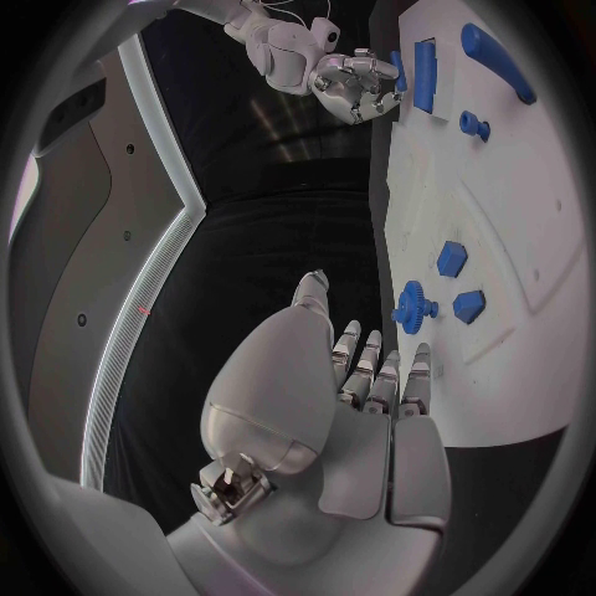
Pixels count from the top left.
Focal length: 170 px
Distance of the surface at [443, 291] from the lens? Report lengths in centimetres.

12.2 cm

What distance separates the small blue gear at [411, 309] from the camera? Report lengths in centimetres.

17.1 cm

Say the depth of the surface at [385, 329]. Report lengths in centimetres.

32.8 cm

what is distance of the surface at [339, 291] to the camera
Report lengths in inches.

28.4 in

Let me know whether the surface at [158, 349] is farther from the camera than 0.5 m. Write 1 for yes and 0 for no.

1

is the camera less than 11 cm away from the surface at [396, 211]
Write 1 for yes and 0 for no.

0

